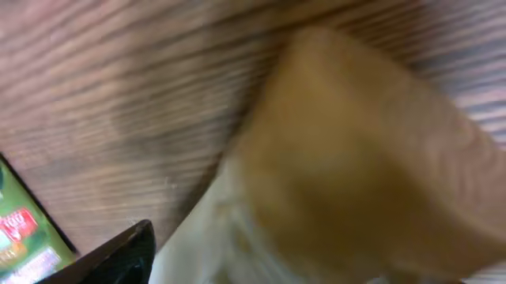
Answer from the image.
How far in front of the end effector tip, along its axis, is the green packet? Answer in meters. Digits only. 0.032
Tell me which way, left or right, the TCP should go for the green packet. left
